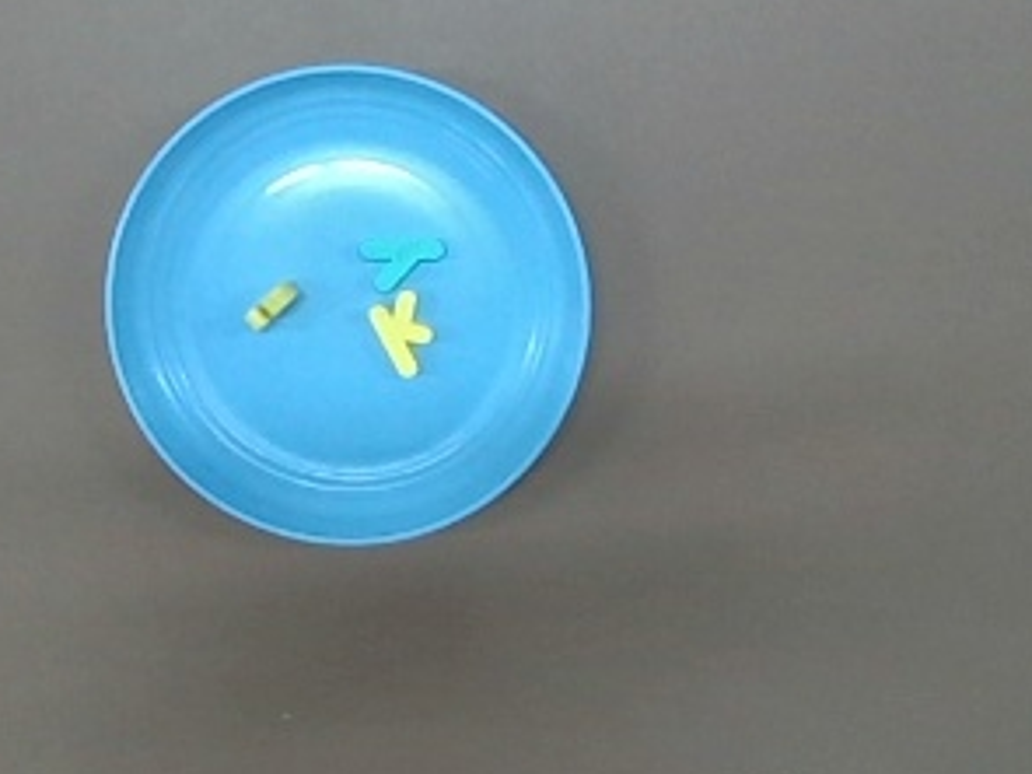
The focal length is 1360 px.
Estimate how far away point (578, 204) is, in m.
0.568
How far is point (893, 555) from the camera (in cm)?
58.4
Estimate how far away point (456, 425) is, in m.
0.571
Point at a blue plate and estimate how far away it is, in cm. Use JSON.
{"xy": [320, 183], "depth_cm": 56.3}
